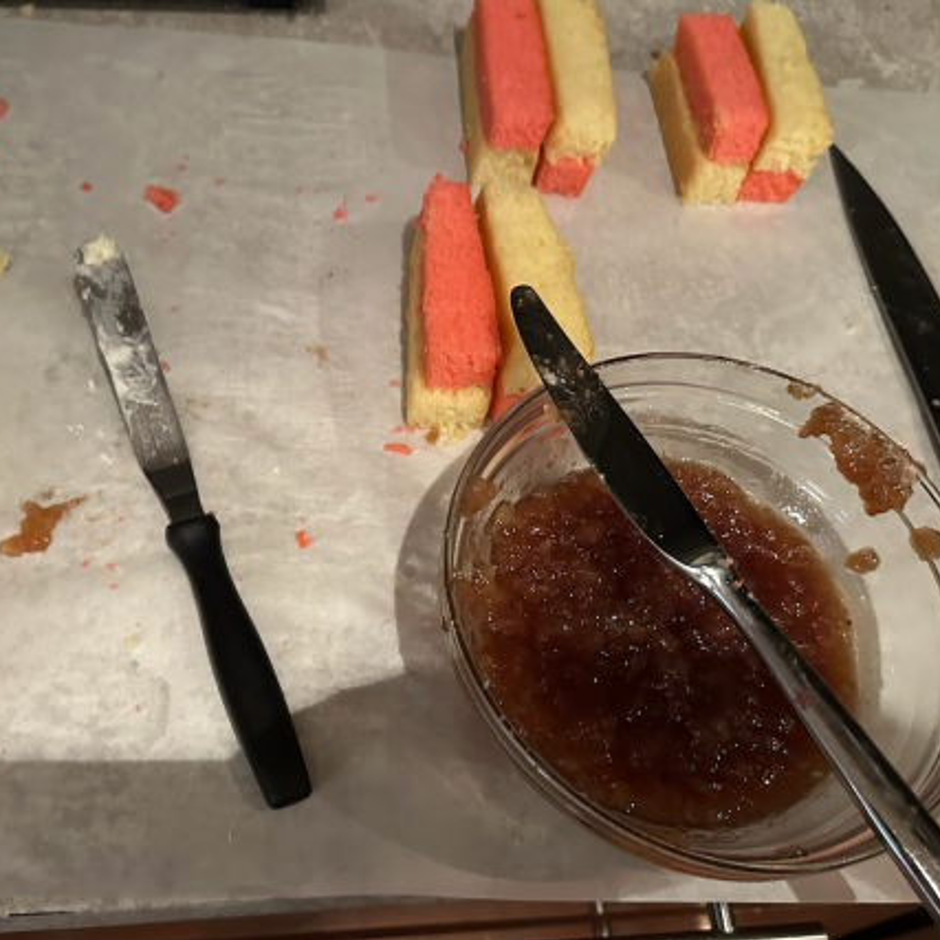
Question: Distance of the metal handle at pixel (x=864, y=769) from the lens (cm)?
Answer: Roughly 29.2 cm.

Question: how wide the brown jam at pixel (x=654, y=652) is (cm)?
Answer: Best guess: 13.7 cm.

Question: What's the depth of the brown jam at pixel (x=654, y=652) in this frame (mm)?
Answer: 352 mm, roughly.

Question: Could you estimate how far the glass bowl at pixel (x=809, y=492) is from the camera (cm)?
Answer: It's 41.4 cm away.

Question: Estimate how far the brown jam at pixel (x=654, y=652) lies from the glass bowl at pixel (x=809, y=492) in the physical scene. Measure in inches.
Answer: ~4.2 in

